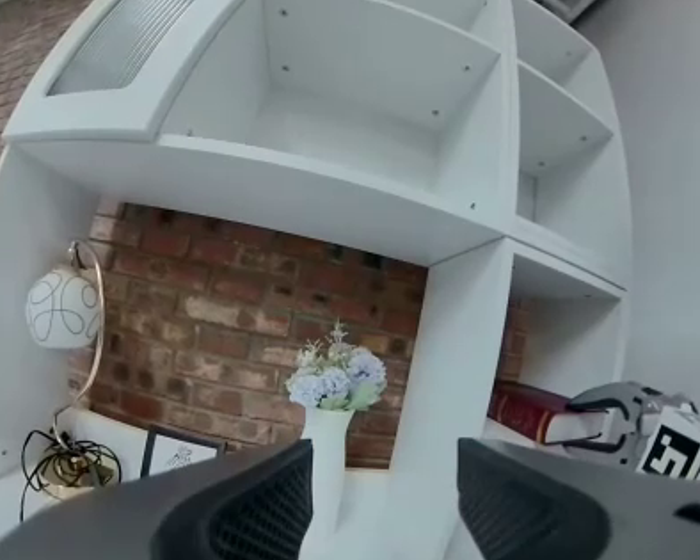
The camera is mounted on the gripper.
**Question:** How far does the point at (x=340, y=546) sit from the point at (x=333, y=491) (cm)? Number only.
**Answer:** 10.2

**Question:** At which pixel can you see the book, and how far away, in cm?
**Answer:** (x=530, y=415), 27.4 cm

